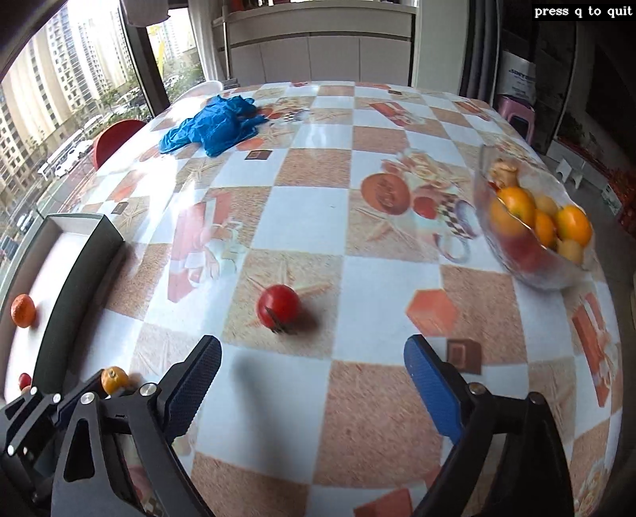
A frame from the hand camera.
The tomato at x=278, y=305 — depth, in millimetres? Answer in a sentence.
Its depth is about 116 millimeters.

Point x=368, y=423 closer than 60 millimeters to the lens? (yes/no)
No.

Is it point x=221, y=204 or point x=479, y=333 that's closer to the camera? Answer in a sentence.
Pretty sure it's point x=479, y=333.

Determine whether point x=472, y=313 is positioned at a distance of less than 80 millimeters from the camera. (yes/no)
No.

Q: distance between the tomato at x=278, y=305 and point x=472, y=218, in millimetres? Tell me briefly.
Around 166 millimeters, point to point.

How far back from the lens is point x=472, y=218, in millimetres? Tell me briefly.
About 165 millimeters.

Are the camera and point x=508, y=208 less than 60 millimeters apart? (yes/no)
No.

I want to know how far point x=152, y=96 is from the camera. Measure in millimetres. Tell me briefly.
Roughly 813 millimeters.

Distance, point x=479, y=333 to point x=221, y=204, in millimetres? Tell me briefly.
Just about 210 millimeters.

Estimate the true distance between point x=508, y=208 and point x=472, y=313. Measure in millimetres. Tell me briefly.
approx 69 millimeters

